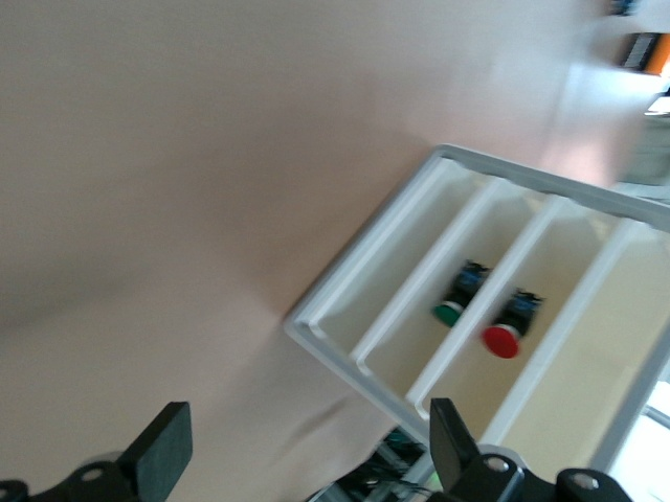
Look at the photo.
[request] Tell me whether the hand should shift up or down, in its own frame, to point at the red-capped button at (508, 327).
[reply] down
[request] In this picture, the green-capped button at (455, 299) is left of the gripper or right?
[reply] right
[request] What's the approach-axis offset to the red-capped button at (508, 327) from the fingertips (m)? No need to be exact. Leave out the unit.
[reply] 0.24
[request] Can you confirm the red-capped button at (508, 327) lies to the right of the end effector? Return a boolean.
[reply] true
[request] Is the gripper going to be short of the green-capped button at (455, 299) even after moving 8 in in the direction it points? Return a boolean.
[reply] true
